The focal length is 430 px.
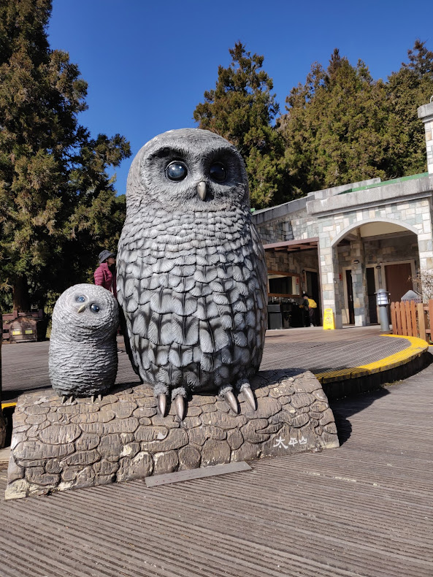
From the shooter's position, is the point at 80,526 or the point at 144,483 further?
the point at 144,483

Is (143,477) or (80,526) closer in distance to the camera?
(80,526)

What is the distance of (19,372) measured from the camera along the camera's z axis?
561cm

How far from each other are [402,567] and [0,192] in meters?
16.5

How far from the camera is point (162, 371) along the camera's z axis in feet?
8.12

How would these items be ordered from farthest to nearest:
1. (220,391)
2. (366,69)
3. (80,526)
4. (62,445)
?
(366,69) > (220,391) > (62,445) > (80,526)

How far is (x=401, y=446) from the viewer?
2.67m

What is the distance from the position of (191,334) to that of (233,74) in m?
26.7

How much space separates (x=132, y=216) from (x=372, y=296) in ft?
48.7

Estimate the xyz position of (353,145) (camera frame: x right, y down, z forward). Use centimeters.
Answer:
(754, -788, 2386)

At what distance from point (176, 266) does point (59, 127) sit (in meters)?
16.3

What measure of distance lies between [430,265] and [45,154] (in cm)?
1356

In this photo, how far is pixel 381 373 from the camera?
478 cm

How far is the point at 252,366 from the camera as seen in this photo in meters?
2.67

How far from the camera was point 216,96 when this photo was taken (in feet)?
84.8

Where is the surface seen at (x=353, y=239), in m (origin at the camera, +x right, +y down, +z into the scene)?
(4.59, -1.65, 14.45)

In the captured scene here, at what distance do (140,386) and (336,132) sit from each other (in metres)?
25.4

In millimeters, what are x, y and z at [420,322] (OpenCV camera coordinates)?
(3881, 647, 8234)

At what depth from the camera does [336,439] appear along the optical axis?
2.67 m

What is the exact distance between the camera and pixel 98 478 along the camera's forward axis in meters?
2.19

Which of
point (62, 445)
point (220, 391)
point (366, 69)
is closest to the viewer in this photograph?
point (62, 445)

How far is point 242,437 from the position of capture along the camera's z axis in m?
2.45

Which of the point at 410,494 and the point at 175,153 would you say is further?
the point at 175,153
